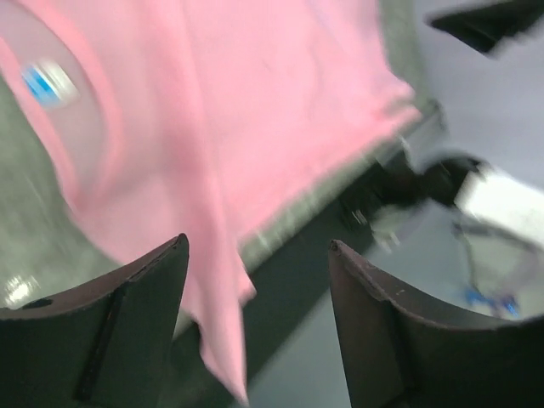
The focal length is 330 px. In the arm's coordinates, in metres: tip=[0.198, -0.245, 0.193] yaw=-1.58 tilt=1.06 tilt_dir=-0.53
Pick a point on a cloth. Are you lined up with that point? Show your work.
Cloth: at (199, 112)
Going straight down, the gripper lands at: (126, 221)
Gap right in the picture ≈ 0.067 m
Gap up in the picture ≈ 0.105 m
Picture right, in the arm's axes = (cos(yaw), sin(yaw)) = (cos(-1.58), sin(-1.58)) = (-0.009, -1.000)
Picture up, in the arm's axes = (-sin(yaw), cos(yaw)) = (1.000, -0.009)
Move = gap right × picture right + gap up × picture up = 0.067 × (-0.009, -1.000) + 0.105 × (1.000, -0.009) = (0.104, -0.068) m
Goal = tip + move = (0.198, -0.245) + (0.104, -0.068) = (0.302, -0.313) m
Length of the move = √(0.104² + (-0.068)²) = 0.124 m
Lined up (within 0.02 m)? 0.124 ≥ 0.02, so no
